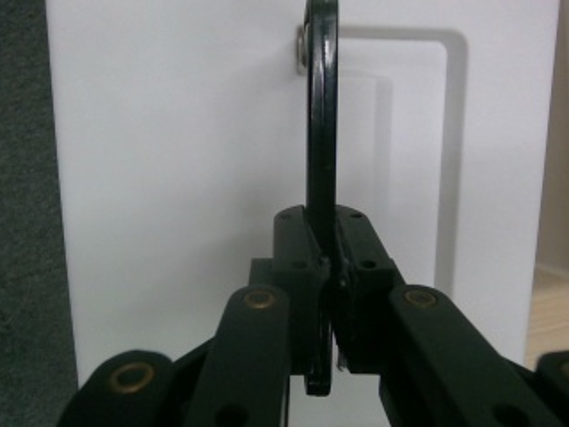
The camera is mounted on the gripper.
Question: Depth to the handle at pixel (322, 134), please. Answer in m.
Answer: 0.093m

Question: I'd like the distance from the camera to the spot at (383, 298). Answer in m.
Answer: 0.079m

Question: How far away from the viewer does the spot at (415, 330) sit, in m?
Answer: 0.065m

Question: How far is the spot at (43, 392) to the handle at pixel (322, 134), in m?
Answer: 1.159m

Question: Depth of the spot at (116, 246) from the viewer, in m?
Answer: 0.177m

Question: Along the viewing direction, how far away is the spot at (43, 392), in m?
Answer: 0.957m

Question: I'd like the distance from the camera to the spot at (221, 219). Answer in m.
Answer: 0.181m

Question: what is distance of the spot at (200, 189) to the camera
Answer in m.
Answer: 0.178m

